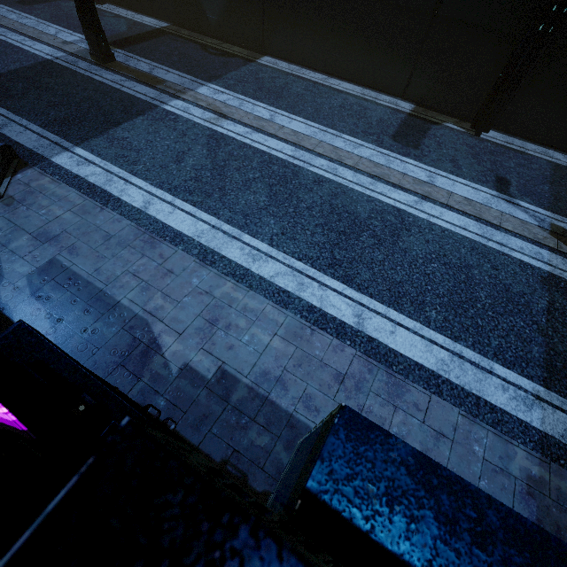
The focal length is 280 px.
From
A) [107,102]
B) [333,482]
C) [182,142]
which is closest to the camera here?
[333,482]

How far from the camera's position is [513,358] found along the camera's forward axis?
4742mm

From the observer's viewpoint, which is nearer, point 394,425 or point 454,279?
point 394,425

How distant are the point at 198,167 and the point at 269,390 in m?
5.57

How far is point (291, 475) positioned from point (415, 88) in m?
12.4

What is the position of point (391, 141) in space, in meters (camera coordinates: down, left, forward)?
(-4.25, -3.22, 8.47)

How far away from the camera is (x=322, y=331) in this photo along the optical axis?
4730 mm

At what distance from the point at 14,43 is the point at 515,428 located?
17.9 metres

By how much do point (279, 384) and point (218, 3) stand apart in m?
14.6

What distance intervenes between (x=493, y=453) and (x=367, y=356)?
80.5 inches

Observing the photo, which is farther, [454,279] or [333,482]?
[454,279]

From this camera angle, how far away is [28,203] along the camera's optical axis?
19.1 ft

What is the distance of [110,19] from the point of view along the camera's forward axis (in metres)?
12.5

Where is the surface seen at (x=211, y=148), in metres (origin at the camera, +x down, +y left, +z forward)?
(-3.57, 1.91, 7.49)

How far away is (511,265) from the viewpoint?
5.96 metres

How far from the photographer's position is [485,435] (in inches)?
158

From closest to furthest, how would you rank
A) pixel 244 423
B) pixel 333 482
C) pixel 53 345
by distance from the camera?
pixel 333 482
pixel 53 345
pixel 244 423

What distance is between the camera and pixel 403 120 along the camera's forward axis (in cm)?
927

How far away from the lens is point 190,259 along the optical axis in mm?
5363

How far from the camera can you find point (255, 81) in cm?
1004

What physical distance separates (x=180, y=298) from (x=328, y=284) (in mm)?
2651

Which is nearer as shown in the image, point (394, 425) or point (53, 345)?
point (53, 345)

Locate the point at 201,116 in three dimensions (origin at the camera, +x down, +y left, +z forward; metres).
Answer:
(-4.94, 2.42, 8.38)
